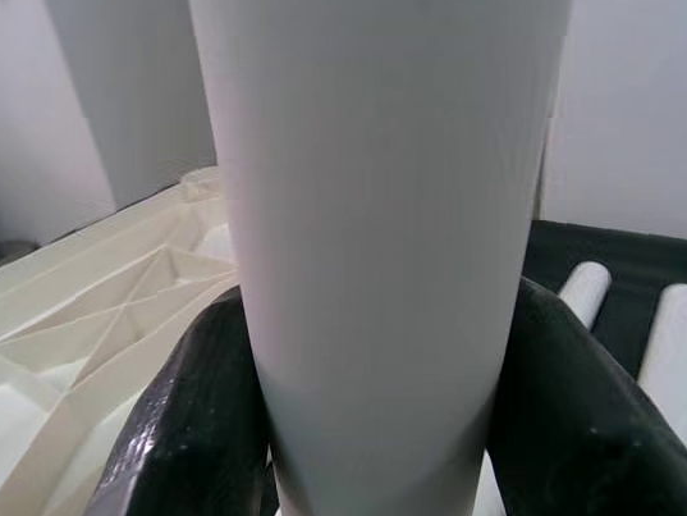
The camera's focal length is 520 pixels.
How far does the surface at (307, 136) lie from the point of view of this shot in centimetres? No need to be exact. 5
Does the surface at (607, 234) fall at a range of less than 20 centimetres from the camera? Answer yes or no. No.
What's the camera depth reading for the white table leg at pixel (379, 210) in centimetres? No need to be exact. 5
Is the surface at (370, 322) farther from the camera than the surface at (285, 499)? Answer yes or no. No.
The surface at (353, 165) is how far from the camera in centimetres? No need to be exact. 5
